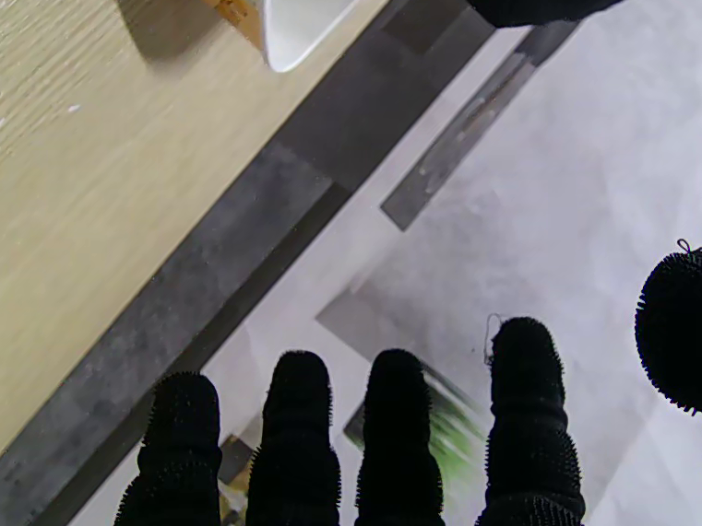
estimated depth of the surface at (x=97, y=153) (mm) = 285
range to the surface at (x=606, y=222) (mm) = 494
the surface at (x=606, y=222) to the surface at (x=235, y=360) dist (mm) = 388
